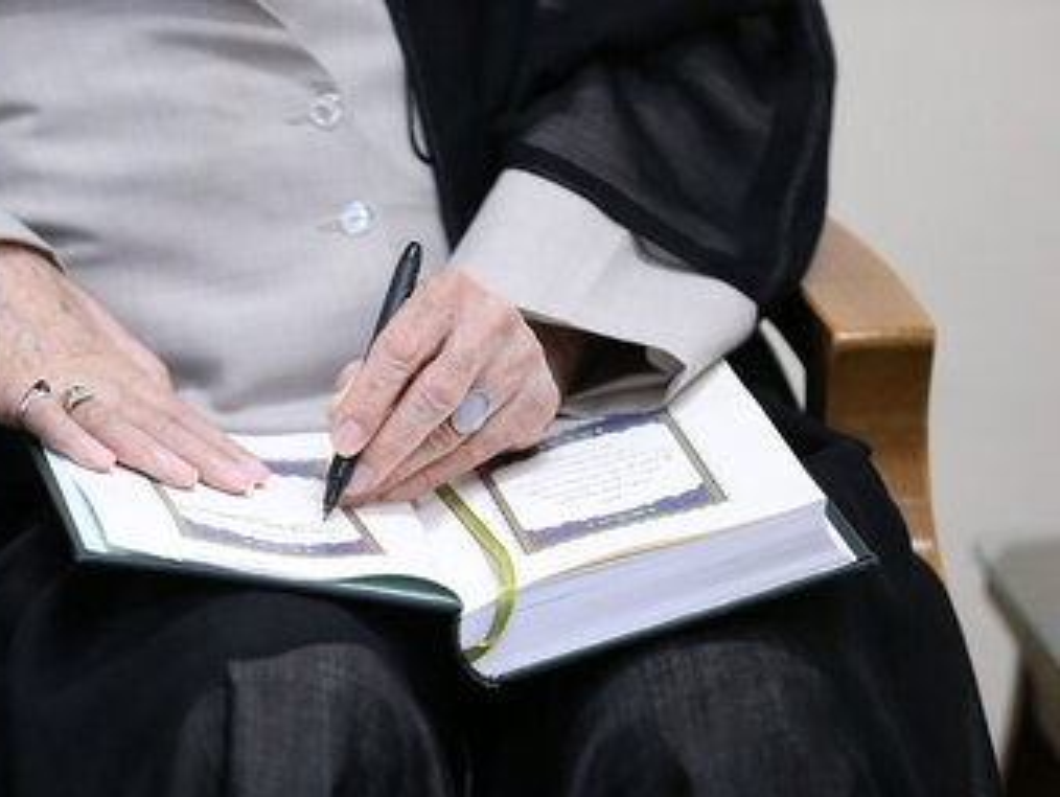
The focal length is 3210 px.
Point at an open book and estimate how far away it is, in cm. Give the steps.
Pixel: (512, 528)
Edge pixels: (73, 541), (845, 528)
Span in the image = √((845 − 73)² + (541 − 528)²) = 772 px
Physical span ≈ 34.4 cm
Distance = focal length × physical span ÷ span in the image = 3210 × 34.4 ÷ 772 = 143.0 cm
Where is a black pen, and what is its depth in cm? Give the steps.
Pixel: (381, 324)
Edge pixels: (324, 516), (415, 243)
Span in the image = √((415 − 324)² + (516 − 243)²) = 288 px
Physical span ≈ 13.6 cm
Distance = focal length × physical span ÷ span in the image = 3210 × 13.6 ÷ 288 = 151.6 cm
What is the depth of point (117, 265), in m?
1.62
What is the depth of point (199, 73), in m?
1.61
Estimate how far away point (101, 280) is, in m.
1.62
